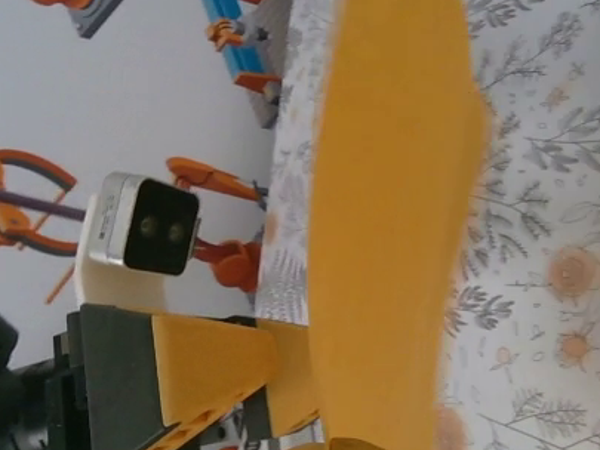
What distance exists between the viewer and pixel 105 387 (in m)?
0.19

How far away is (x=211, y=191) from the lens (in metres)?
0.75

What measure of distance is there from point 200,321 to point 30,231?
0.55 m

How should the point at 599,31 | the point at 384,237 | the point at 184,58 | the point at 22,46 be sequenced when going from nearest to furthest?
the point at 384,237 → the point at 599,31 → the point at 22,46 → the point at 184,58

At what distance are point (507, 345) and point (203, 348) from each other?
20.6 cm

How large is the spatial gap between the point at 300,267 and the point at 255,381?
40.5 cm

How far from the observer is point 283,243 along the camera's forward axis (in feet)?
2.11

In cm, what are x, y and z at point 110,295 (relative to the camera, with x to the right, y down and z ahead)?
(-8.3, 3.1, 25.8)

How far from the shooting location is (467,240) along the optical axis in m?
0.37

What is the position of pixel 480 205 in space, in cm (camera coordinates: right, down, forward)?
(11.3, -1.2, 36.1)

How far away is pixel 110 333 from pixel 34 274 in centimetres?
53.7

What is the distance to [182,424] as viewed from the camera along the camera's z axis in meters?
0.18

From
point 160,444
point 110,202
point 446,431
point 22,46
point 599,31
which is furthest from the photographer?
point 22,46

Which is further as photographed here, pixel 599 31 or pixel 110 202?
pixel 599 31

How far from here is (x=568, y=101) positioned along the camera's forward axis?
1.011 ft

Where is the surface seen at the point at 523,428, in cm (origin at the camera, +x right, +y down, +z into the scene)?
(12.2, 11.1, 30.7)

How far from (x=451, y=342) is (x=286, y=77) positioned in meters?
0.42

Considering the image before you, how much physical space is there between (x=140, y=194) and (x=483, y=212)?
0.21m

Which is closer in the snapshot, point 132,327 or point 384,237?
point 384,237

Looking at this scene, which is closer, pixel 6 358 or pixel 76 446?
pixel 76 446

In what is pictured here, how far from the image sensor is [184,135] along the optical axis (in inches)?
28.88

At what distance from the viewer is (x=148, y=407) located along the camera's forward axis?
179 mm

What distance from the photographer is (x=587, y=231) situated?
28.6 centimetres
